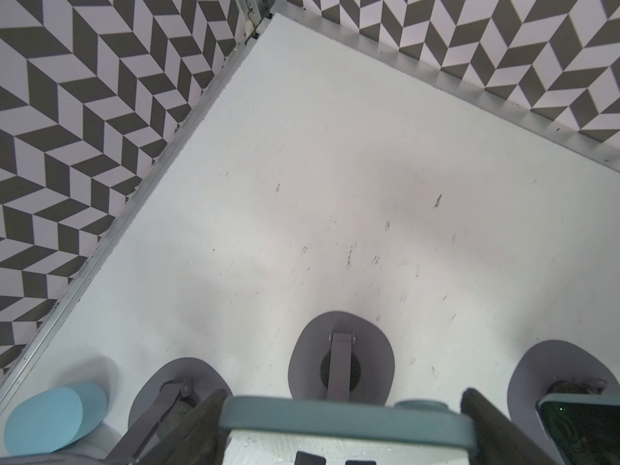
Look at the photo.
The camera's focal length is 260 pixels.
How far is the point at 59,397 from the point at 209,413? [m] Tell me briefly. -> Around 0.21 m, point to point.
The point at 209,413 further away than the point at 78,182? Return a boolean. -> False
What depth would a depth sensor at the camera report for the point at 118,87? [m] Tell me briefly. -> Roughly 0.28 m.
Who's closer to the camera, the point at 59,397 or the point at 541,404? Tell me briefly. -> Going with the point at 541,404.
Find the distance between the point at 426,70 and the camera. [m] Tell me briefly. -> Somewhere near 0.28 m.
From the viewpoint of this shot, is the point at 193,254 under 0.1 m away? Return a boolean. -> False
